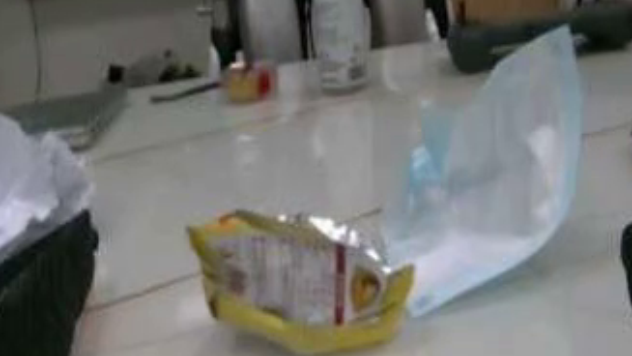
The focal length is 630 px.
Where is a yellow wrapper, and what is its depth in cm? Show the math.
Position in the image: (294, 281)
Endpoints: (204, 278), (409, 291)
Size in pixels = √((409 − 204)² + (291 − 278)²) = 205 px
Actual size ≈ 10.0 cm
Depth = focal length × actual size ÷ size in pixels = 630 × 10.0 ÷ 205 = 30.7 cm
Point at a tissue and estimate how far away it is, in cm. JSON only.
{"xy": [8, 186], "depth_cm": 47.0}
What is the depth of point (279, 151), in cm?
57.2
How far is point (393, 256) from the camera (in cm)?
34.0
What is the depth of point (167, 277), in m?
0.398
